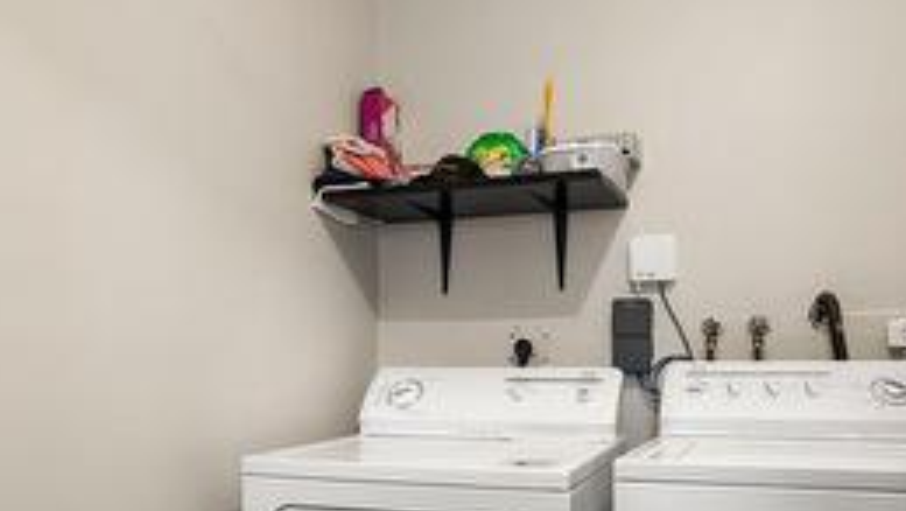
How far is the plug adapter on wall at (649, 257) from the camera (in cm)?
227.9
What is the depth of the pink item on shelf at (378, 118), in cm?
241.6
